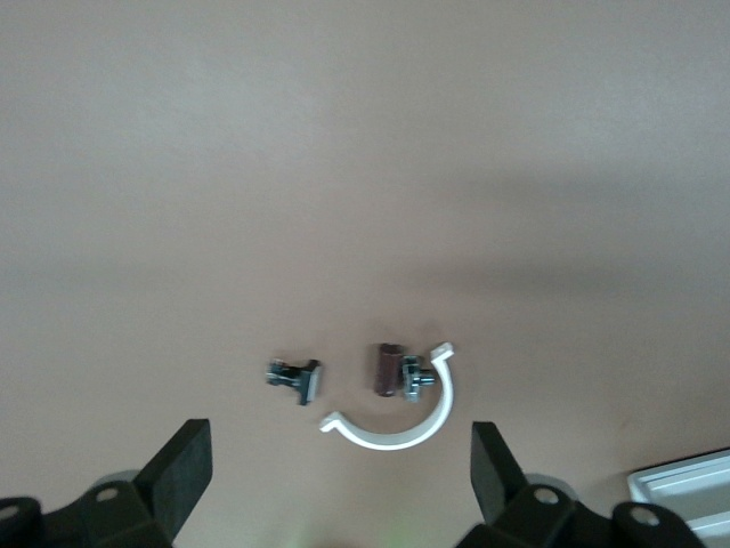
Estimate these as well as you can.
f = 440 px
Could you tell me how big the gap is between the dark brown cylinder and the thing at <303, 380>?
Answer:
~2.8 in
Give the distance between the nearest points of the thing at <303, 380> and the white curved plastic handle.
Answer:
~1.5 in
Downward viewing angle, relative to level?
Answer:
~74 degrees
